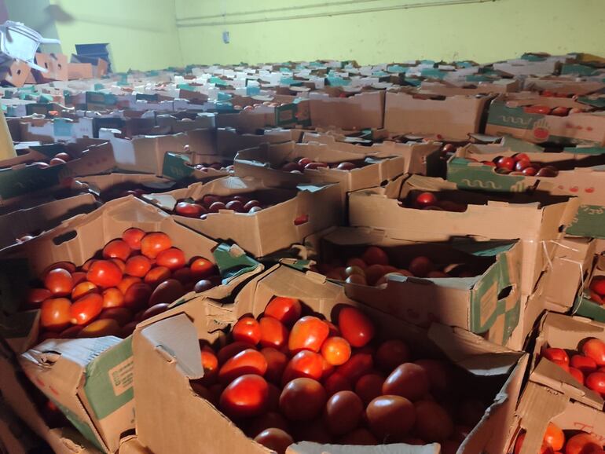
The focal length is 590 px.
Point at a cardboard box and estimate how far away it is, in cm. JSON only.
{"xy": [435, 294], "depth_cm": 89.0}
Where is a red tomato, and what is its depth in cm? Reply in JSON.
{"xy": [390, 416], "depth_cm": 76.8}
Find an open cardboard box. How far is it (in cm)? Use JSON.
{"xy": [470, 222], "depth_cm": 113.2}
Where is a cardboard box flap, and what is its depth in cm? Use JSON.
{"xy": [361, 449], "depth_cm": 63.9}
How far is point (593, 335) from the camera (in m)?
1.272
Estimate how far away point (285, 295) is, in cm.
99.3
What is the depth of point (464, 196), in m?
1.375
